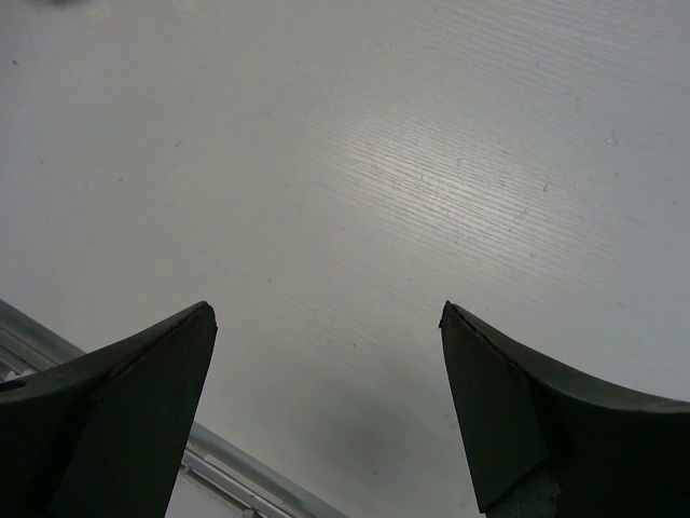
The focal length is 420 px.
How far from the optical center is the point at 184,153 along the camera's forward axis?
361mm

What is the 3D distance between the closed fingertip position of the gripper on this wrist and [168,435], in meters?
0.06

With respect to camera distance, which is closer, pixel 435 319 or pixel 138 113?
pixel 435 319

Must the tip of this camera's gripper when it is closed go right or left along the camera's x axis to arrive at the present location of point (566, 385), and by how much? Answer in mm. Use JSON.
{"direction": "right", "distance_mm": 47}

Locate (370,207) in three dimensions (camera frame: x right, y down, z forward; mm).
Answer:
(19, -44, 326)

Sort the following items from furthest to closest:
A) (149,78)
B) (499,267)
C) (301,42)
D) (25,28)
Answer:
(25,28)
(149,78)
(301,42)
(499,267)

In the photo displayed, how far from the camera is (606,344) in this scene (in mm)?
288

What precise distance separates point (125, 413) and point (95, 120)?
38.1 cm

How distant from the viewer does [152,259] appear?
1.193ft

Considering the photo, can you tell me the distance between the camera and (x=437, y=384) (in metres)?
0.31

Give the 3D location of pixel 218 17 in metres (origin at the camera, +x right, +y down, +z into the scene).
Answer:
(-0.109, -0.213, 0.359)

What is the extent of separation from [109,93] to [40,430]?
40.1cm

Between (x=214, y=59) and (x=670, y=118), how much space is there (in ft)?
1.15

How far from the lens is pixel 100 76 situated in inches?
15.04

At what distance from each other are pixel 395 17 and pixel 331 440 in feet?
1.09

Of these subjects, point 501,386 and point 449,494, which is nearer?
point 501,386

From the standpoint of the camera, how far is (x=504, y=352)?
98 millimetres

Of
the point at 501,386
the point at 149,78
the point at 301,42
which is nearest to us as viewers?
the point at 501,386

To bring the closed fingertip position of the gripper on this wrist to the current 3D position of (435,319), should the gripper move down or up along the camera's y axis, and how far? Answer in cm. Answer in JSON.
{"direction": "down", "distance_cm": 2.4}

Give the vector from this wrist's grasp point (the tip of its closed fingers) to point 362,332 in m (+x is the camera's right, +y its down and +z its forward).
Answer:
(0.020, 0.035, 0.175)

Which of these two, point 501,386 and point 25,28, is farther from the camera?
point 25,28

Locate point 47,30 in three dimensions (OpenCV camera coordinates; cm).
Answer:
(-28.2, -22.2, 39.6)

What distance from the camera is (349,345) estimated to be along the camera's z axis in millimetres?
326

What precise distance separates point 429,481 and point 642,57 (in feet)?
1.11

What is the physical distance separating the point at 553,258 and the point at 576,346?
63mm

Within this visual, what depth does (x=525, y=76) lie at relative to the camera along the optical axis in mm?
306

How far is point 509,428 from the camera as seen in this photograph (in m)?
0.09
